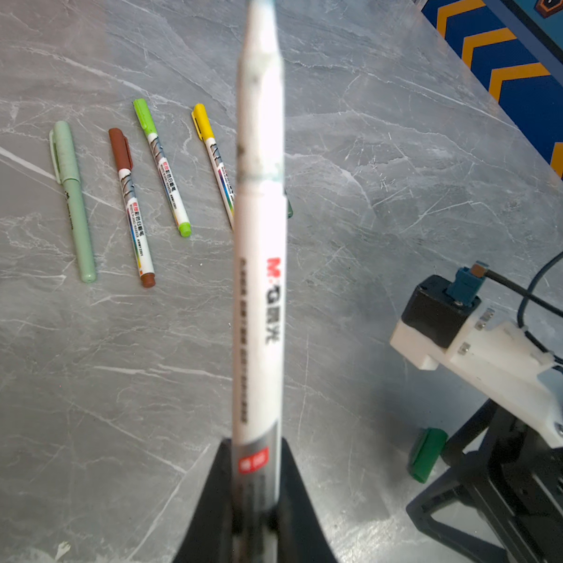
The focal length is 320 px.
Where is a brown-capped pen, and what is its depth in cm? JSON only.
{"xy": [132, 209], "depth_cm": 24.9}
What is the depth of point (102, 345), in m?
0.21
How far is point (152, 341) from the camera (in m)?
0.22
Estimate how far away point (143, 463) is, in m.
0.19
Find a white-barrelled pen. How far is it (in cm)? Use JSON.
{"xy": [258, 292], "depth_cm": 5.8}
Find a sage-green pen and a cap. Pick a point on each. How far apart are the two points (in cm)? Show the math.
Sage-green pen: at (73, 204), depth ≈ 24.0 cm
Cap: at (426, 453), depth ≈ 23.5 cm
Difference across the image ≈ 31.8 cm
Depth difference = 24.0 - 23.5 = 0.5 cm
Total distance = sqrt(difference across the image^2 + depth difference^2) = sqrt(31.8^2 + 0.5^2) = 31.8 cm
